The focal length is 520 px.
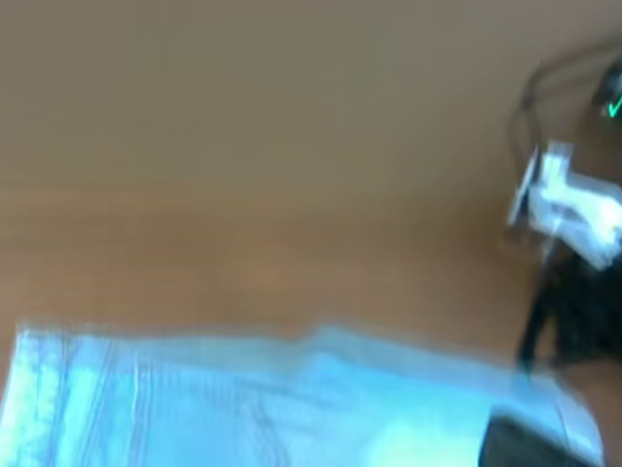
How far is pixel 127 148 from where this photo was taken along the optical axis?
59.0 cm

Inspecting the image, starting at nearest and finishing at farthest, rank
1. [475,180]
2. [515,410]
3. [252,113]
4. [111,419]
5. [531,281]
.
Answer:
1. [111,419]
2. [515,410]
3. [252,113]
4. [531,281]
5. [475,180]

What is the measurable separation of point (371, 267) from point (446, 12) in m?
0.308

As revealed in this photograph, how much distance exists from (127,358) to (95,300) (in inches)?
3.16

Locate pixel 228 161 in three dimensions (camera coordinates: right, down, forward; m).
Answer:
(-0.105, -0.091, 0.653)

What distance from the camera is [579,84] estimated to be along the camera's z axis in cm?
76.5

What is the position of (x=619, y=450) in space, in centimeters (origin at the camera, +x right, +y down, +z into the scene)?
(30.8, 21.9, 56.4)

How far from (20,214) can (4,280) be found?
10.9 cm

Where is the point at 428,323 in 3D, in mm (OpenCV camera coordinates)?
(135, 106, 633)

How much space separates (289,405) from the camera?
1.583ft

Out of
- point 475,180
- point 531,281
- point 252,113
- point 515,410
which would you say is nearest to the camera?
point 515,410

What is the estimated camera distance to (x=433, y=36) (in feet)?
2.080

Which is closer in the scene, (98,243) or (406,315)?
(98,243)

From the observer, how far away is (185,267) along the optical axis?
584 mm

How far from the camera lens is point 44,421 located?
0.394 meters

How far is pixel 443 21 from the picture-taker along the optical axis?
2.052 ft

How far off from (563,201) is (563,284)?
58 mm

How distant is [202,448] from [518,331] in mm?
424

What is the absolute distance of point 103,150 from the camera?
0.581 meters

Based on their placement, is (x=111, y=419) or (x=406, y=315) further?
(x=406, y=315)

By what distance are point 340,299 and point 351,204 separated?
0.199m

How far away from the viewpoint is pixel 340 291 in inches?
24.82

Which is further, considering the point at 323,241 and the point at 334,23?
the point at 323,241
